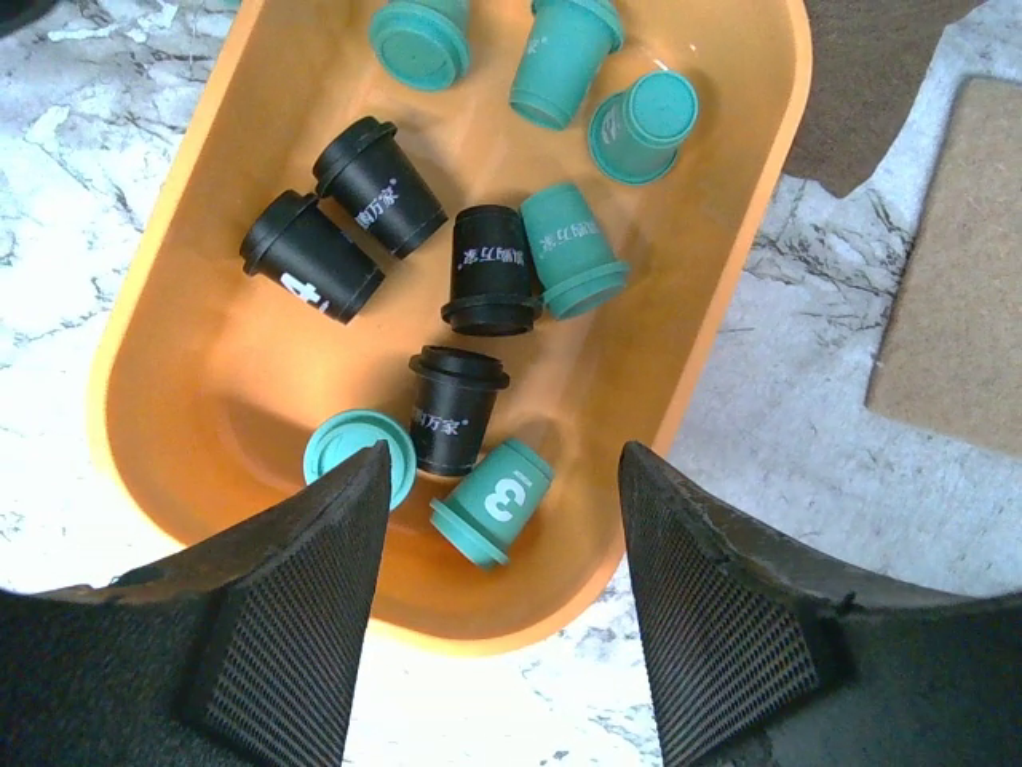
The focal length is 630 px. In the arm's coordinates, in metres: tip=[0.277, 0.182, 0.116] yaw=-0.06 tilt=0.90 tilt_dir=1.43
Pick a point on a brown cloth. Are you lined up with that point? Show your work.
Brown cloth: pixel (874, 47)
Going straight down, the gripper lands at: (477, 442)
Error right in the image ≈ 0.140 m
Error up in the image ≈ 0.140 m
Image right, in the arm's axes = (cos(yaw), sin(yaw)) = (cos(-0.06), sin(-0.06)) = (0.998, -0.060)
Image up, in the arm's axes = (-sin(yaw), cos(yaw)) = (0.060, 0.998)
Move = error right * image right + error up * image up = 0.140 * (0.998, -0.060) + 0.140 * (0.060, 0.998) = (0.148, 0.131) m
Goal = tip + move = (0.277, 0.182) + (0.148, 0.131) = (0.425, 0.313) m
Distance to move = sqrt(0.148^2 + 0.131^2) = 0.198 m
Lined up (within 0.02 m)? 0.198 >= 0.02, so no
